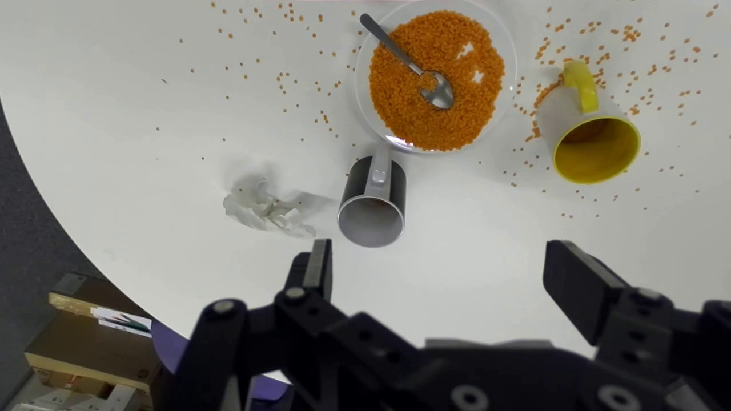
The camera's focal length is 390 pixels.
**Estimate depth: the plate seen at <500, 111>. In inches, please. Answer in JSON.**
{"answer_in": 18.7}

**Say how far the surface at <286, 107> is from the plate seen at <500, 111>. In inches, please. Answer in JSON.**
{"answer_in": 10.7}

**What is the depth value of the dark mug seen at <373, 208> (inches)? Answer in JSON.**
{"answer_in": 22.3}

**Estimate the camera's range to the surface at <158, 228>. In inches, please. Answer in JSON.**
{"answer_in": 27.4}

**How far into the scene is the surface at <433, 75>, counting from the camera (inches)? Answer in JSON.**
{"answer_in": 18.0}

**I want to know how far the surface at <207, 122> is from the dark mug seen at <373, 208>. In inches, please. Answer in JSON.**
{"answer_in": 10.4}

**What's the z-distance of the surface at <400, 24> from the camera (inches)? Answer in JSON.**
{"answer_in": 17.2}

